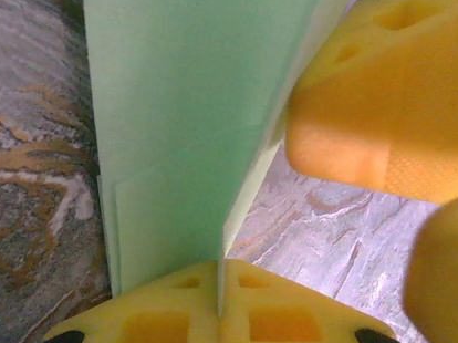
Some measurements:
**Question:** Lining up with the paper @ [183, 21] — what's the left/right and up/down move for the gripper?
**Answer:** 6mm left / 55mm up.

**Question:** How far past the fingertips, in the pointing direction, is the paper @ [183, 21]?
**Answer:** Around 6mm.

